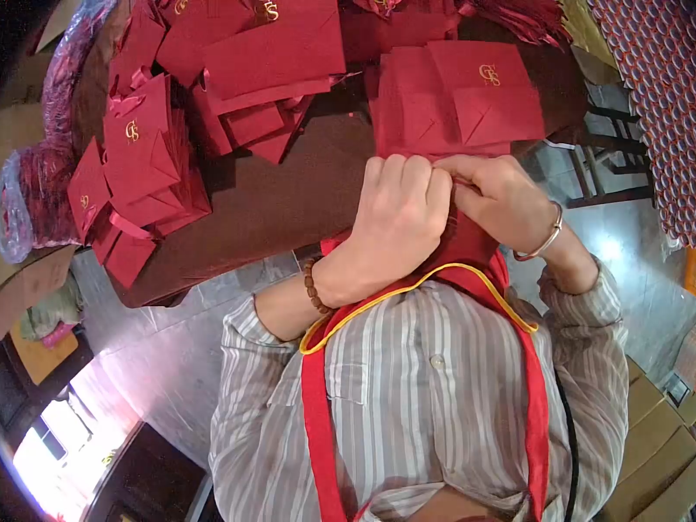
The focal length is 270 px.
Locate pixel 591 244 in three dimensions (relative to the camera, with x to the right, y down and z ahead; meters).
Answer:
(1.029, -0.078, 0.782)

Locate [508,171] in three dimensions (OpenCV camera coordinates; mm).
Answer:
(111, -64, 156)

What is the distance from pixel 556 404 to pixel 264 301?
0.289 metres

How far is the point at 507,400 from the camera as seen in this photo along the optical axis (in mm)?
145

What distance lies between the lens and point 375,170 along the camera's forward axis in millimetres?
200

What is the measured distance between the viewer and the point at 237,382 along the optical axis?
22.7 cm

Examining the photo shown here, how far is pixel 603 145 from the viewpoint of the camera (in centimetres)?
56.4

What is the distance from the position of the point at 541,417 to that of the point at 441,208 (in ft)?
0.546

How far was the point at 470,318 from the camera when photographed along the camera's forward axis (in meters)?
0.186

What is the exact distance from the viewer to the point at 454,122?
0.248 metres

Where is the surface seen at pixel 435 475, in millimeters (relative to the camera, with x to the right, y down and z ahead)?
(49, 130, 117)

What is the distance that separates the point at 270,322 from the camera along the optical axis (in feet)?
0.871

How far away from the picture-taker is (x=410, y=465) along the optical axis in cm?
12.4

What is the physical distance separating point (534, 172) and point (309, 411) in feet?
3.232

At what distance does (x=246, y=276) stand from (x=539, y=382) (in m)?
1.005

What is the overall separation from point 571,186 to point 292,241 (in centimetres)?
101.1

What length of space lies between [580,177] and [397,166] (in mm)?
869

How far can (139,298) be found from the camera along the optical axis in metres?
0.418
